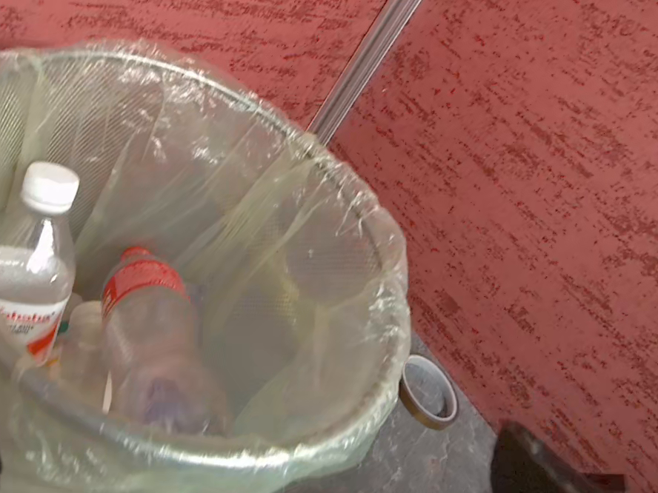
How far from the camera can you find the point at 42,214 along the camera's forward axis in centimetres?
29.9

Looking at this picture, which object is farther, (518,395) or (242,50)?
(518,395)

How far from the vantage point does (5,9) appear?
0.365 m

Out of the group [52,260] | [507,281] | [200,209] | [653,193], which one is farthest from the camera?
[507,281]

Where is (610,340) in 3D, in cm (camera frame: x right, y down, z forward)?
(34.1, 10.2, 71.7)

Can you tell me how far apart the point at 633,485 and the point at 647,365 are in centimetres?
14.9

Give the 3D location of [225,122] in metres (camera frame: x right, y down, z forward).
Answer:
(-0.080, -0.089, 0.366)

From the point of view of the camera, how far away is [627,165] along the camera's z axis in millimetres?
661

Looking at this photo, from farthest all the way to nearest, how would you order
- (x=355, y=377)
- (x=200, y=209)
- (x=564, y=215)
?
(x=564, y=215), (x=200, y=209), (x=355, y=377)

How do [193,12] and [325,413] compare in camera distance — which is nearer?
[325,413]

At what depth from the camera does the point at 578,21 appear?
65.2cm

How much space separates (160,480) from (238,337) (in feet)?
0.791

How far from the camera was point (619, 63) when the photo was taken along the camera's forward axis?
64.0cm

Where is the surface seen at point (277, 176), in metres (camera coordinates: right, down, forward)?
(-0.041, -0.051, 0.377)

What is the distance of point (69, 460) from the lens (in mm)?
165

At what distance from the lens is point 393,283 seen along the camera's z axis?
0.310 m

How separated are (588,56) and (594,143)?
10.1 centimetres

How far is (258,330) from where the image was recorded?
407 mm

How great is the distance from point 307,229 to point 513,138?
461mm

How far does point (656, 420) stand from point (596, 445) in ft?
0.268

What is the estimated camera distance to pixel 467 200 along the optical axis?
0.782 metres

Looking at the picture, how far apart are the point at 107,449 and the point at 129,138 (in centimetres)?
24.0
